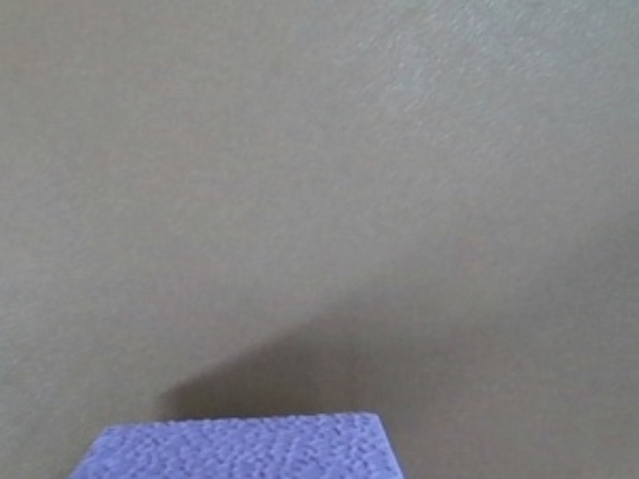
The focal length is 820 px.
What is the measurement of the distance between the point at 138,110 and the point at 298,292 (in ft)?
0.183

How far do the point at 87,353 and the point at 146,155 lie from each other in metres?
0.049

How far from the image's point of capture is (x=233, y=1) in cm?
18.7

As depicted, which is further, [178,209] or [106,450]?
[178,209]

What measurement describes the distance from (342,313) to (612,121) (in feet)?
0.246

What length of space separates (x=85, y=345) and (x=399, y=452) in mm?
79

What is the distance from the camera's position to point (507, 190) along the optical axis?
0.189 meters

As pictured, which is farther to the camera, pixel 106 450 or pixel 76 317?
pixel 76 317

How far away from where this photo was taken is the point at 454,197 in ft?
0.620

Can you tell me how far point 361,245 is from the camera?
0.190m

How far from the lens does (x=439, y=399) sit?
0.628 ft

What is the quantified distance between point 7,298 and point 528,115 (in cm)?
12.8

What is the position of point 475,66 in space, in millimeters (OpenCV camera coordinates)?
(35, -39, 187)

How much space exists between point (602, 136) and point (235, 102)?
0.084 meters

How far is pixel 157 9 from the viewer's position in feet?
0.613

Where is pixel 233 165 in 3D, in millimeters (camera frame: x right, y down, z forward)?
(-20, -17, 189)

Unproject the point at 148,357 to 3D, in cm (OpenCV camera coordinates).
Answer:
(-4.1, 2.8, 19.1)

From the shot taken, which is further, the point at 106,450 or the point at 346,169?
the point at 346,169

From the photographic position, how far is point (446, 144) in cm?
18.8

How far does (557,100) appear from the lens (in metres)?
0.188

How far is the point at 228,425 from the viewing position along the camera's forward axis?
0.542 ft
